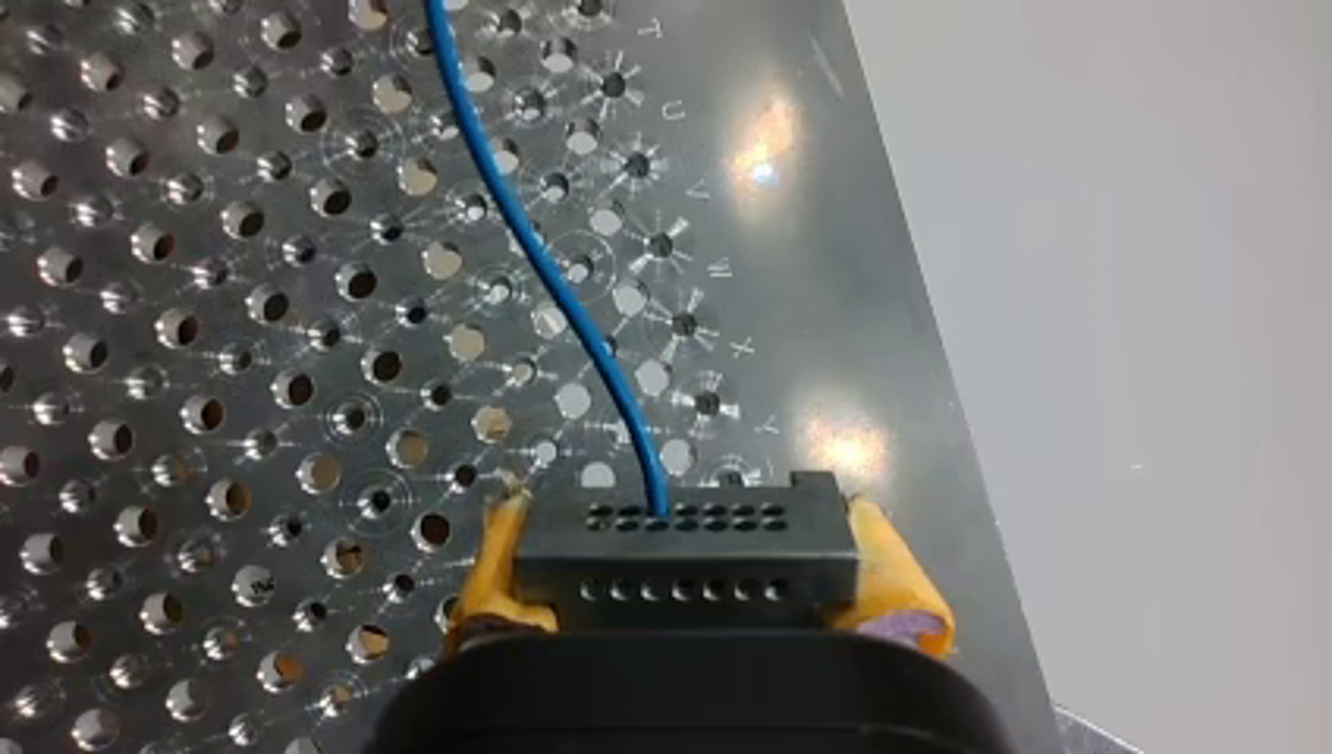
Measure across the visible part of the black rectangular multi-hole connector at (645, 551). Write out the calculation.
Actual span ≈ 3.8 cm
Endpoints: (519, 554), (852, 548)
Apparent span = √((852 − 519)² + (554 − 548)²) = 333 px
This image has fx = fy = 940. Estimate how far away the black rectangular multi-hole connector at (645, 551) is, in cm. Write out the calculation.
Distance = focal length × actual span / apparent span = 940 × 3.8 / 333 = 10.7 cm
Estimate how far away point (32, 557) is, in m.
0.206
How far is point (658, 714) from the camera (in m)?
0.077
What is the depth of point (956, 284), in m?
0.241
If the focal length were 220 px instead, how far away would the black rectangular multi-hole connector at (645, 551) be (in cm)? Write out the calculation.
Distance = focal length × actual span / apparent span = 220 × 3.8 / 333 = 2.5 cm
